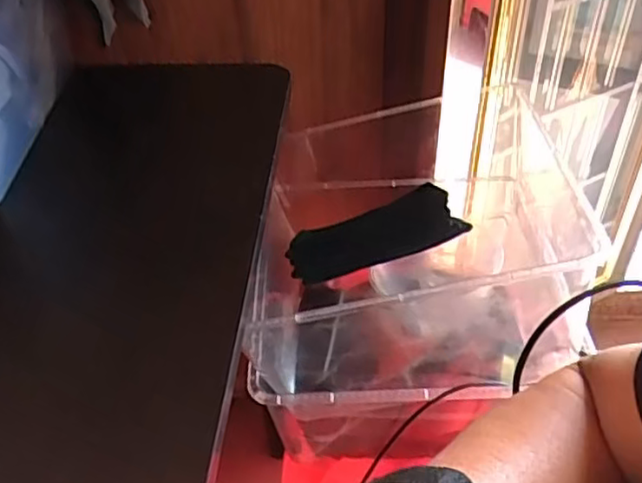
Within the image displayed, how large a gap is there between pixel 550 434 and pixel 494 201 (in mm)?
472

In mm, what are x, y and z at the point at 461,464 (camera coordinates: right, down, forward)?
(58, 91, 266)

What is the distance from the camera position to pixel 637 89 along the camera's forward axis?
92.6 cm

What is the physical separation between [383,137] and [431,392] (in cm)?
30.6

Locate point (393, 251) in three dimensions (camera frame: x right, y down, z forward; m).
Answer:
(0.080, 0.011, 0.718)

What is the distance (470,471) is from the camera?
26.0cm

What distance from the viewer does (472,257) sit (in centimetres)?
71.9

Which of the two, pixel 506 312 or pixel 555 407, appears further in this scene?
pixel 506 312

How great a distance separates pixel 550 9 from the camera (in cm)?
73.9

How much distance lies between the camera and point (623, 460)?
274mm

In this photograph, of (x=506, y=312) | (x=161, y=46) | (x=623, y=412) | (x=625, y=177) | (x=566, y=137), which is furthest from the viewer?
(x=625, y=177)

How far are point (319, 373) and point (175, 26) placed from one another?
39.8 centimetres

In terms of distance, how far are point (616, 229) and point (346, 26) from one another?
2.293 ft

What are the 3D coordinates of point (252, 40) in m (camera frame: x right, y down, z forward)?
(-0.077, -0.226, 0.730)

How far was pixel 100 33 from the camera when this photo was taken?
2.110 ft

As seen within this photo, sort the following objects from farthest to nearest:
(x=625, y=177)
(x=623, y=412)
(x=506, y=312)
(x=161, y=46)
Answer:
(x=625, y=177) → (x=161, y=46) → (x=506, y=312) → (x=623, y=412)

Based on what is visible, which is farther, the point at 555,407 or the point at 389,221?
the point at 389,221

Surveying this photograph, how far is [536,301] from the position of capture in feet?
1.975

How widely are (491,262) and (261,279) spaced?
25.8cm

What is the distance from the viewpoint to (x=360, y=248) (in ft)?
2.371

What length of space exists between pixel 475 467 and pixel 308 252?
1.557 ft

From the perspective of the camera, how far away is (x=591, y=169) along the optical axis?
1.077 metres
